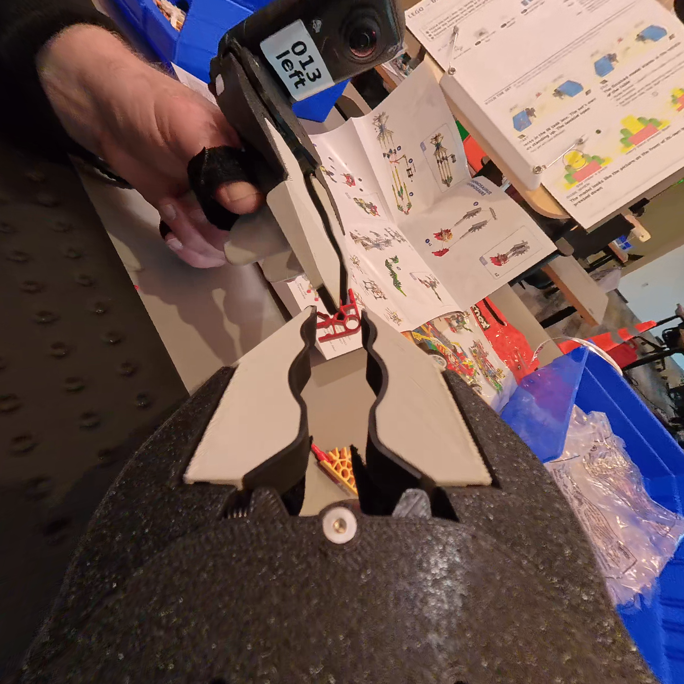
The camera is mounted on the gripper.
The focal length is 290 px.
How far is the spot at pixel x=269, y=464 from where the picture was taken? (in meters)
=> Looks like 0.065 meters.
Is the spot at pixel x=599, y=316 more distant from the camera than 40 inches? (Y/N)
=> Y
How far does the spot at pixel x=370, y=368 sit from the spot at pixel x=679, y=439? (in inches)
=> That's roughly 176.4 inches.
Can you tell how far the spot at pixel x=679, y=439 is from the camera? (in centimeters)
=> 288.6 centimeters or so.
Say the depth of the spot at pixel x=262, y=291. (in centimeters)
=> Around 27.0 centimeters.
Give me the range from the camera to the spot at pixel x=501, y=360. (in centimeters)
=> Depth: 44.3 centimeters.
